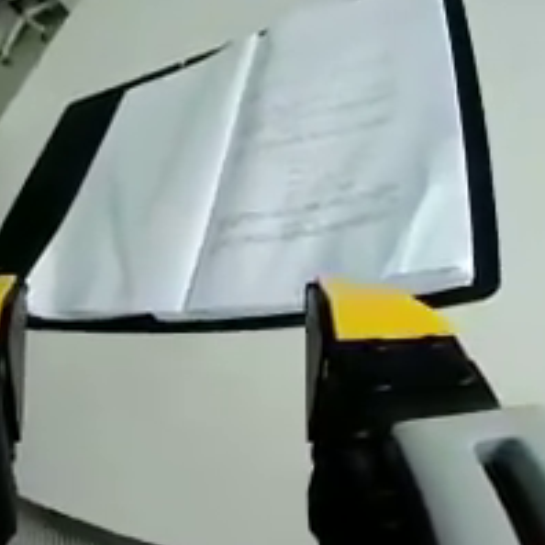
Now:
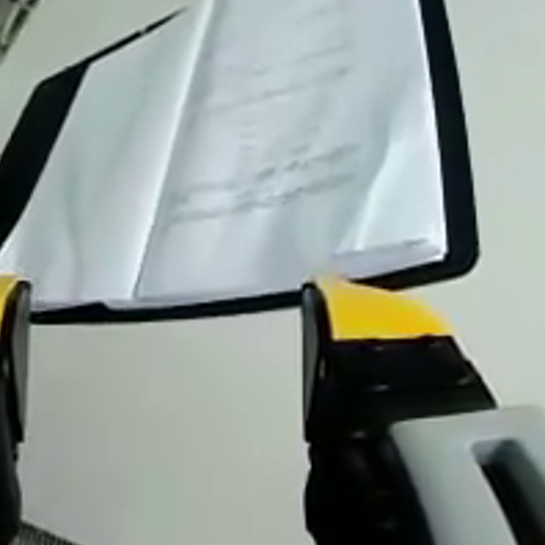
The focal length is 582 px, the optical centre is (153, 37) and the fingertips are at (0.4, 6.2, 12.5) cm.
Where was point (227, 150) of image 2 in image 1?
[274, 182]
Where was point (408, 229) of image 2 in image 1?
[442, 258]
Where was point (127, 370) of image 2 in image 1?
[151, 373]
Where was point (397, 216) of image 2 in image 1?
[432, 246]
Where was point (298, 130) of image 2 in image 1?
[344, 169]
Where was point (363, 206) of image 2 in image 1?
[404, 238]
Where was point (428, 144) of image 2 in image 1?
[460, 186]
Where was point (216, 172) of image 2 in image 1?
[264, 201]
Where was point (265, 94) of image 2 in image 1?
[312, 135]
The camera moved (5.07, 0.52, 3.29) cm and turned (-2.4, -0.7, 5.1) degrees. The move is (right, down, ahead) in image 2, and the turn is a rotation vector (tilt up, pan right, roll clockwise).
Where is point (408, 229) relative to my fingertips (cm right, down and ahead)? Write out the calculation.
Match in image 1: (442, 258)
Lens distortion: too large to triangulate
Estimated depth ≈ 22.7 cm
Right of the camera ≈ 11.1 cm
Down from the camera ≈ 8.4 cm
Offset = (right, down, depth) − fingertips = (11.1, 8.4, 22.7) − (0.4, 6.2, 12.5) = (10.7, 2.2, 10.2) cm
Between the fingers? no
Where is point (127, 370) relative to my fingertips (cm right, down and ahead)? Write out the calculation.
Match in image 1: (151, 373)
Lens distortion: too large to triangulate
Estimated depth ≈ 29.1 cm
Right of the camera ≈ -1.5 cm
Down from the camera ≈ 18.9 cm
Offset = (right, down, depth) − fingertips = (-1.5, 18.9, 29.1) − (0.4, 6.2, 12.5) = (-1.9, 12.7, 16.6) cm
Between the fingers? no
